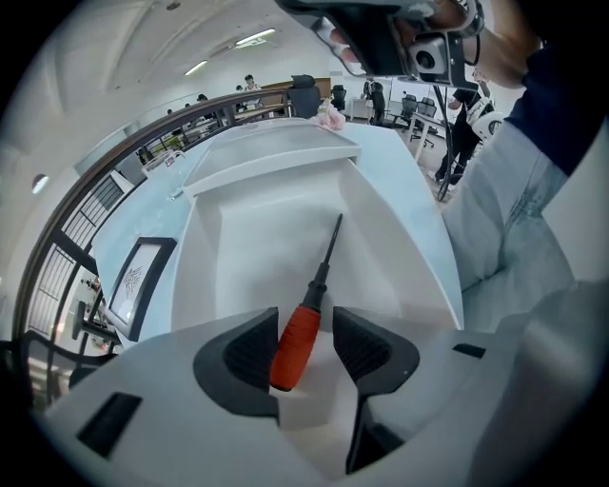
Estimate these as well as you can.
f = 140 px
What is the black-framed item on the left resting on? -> It is resting on the pale blue tabletop.
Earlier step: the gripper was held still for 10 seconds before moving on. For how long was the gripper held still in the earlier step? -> 10 seconds
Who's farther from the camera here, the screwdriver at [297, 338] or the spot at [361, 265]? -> the spot at [361, 265]
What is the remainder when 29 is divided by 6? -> The remainder is 5.
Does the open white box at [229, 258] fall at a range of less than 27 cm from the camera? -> yes
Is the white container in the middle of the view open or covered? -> It is open at the top.
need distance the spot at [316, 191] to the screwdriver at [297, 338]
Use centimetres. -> roughly 16.8 cm
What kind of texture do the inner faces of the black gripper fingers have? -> Ridged
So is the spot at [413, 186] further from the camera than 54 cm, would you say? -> no
